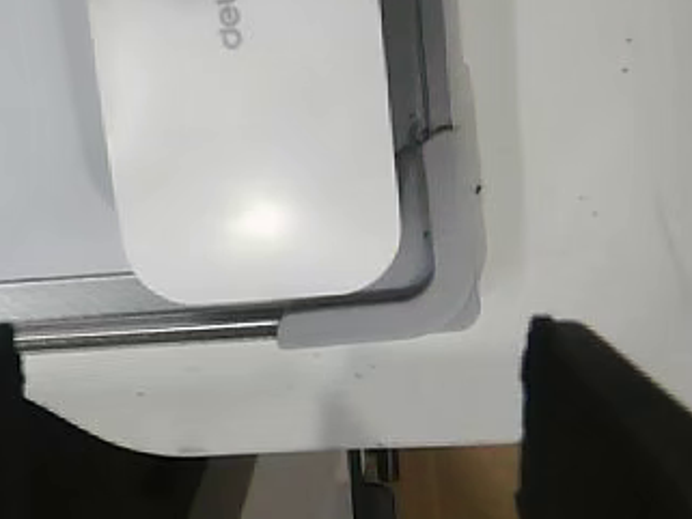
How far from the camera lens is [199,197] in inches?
8.70

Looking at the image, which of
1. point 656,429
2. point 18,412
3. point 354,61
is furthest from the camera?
point 354,61

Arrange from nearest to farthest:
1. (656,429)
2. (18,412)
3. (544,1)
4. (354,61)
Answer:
(656,429), (18,412), (354,61), (544,1)

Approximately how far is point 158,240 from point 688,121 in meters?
0.126

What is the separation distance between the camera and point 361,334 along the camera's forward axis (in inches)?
9.71

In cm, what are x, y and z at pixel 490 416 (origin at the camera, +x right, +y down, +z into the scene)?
(3.6, 3.9, 27.1)

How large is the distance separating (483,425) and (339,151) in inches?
3.59

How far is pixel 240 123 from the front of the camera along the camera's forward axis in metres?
0.215

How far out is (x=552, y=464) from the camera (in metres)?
0.113

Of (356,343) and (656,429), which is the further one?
(356,343)

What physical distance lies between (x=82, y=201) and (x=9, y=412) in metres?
0.147

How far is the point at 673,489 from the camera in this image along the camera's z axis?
0.088 m

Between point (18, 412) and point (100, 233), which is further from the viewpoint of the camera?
point (100, 233)

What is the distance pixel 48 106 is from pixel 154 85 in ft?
0.157

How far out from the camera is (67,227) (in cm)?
25.6

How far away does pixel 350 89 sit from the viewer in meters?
0.212

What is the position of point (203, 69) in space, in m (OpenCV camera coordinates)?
(-0.029, -0.039, 0.213)

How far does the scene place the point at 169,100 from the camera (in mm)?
215

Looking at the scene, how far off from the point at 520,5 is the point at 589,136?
1.39 inches

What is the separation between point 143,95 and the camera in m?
0.215

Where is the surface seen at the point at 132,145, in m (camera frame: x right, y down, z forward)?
(-0.045, -0.024, 0.219)

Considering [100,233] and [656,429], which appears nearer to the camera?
[656,429]

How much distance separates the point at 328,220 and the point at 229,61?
1.54 inches
